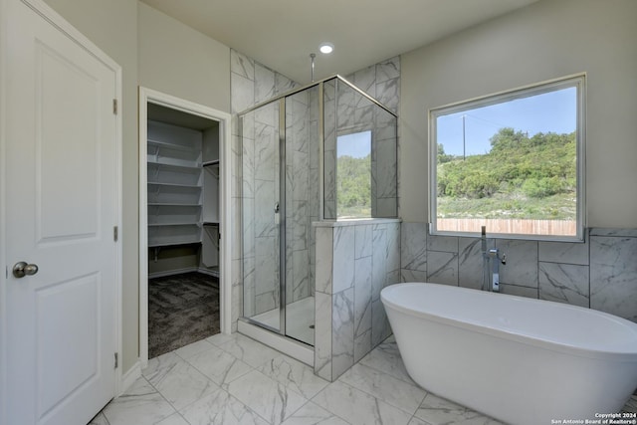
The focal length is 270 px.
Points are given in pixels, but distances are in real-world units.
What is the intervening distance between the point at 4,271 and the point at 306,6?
250 centimetres

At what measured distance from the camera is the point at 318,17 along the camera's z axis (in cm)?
231

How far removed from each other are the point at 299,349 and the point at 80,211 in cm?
181

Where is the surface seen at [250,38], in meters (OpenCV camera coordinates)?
(-0.66, -1.68, 2.60)

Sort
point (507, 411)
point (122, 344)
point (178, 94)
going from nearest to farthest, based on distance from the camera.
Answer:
point (507, 411) → point (122, 344) → point (178, 94)

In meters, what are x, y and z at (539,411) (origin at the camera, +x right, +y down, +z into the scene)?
(1.17, 1.05, 1.42)

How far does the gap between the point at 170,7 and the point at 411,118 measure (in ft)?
7.73

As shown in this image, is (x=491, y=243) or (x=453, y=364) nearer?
(x=453, y=364)

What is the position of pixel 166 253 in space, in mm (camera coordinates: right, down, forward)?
(-2791, 750, 4953)

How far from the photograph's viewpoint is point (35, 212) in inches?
49.5

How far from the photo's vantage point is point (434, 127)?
107 inches

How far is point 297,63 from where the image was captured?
305cm

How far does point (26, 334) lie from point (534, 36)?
373 cm

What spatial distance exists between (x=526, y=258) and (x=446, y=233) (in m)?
0.64

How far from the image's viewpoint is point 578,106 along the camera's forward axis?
2.04m

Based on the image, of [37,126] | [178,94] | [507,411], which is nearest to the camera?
[37,126]

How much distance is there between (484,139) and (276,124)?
6.51ft

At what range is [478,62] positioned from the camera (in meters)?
2.41

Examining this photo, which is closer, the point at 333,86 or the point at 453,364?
the point at 453,364

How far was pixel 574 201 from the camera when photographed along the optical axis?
2.06 metres

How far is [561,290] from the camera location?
205 cm

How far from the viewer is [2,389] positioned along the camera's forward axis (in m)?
1.10

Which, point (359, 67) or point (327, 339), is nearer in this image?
point (327, 339)
